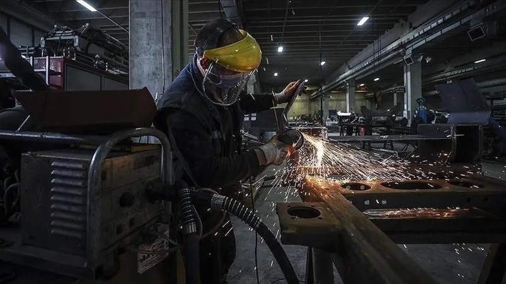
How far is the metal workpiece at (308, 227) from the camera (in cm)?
92.9
